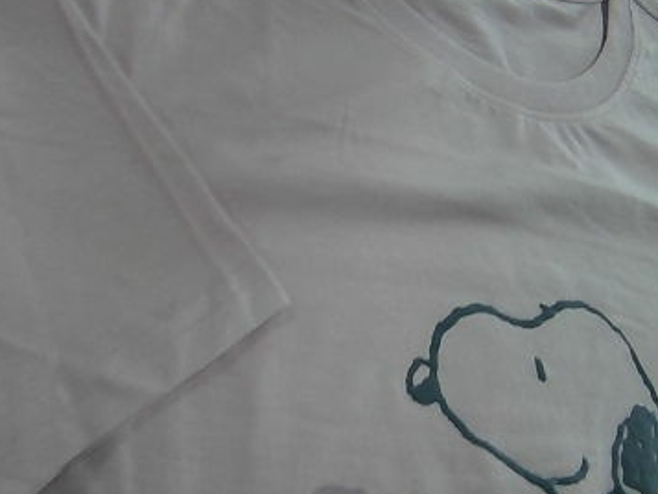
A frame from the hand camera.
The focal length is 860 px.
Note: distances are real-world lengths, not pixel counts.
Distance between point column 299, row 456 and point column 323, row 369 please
2.9 cm
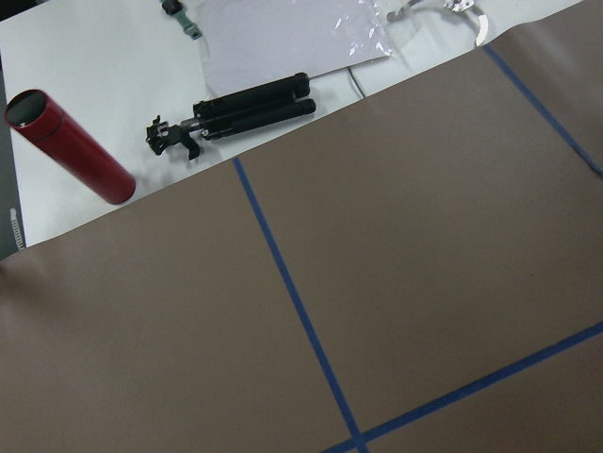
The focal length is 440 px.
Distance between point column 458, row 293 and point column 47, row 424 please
50.8 cm
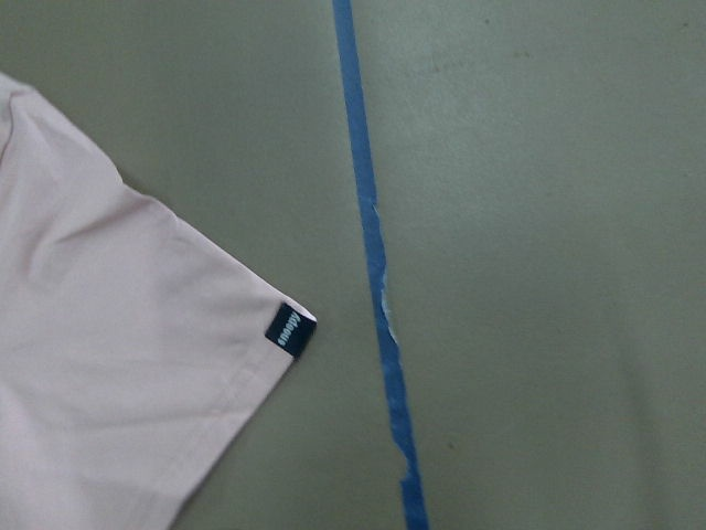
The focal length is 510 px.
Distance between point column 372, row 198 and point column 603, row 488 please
16.4 cm
